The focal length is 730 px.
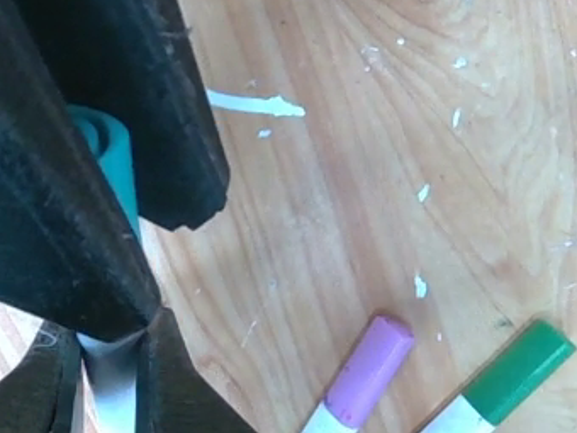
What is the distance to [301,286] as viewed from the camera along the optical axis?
0.683 feet

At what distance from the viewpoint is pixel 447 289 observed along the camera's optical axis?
212mm

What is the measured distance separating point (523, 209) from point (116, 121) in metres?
0.15

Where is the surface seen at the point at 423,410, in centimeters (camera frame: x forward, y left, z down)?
(21.9, -3.7, 5.5)

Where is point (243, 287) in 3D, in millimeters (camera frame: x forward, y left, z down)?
(207, 13, 20)

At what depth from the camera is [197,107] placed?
0.269 ft

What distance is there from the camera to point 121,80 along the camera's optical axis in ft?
0.25

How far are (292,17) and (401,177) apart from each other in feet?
0.17

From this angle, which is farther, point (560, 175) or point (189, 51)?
point (560, 175)

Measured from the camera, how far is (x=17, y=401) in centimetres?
8.8

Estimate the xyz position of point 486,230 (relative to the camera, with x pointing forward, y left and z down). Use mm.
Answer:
(209, -52, 4)

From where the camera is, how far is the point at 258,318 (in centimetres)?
20.9

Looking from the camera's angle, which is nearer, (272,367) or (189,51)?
(189,51)

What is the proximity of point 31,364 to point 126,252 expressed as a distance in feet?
0.14

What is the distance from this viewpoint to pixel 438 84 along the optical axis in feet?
0.66

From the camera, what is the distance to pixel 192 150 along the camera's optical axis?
0.279ft

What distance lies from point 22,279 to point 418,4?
0.15 meters

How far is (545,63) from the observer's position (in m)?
0.20

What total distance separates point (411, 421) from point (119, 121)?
165 millimetres

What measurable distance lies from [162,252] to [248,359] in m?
0.04

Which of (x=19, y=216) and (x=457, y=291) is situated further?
(x=457, y=291)
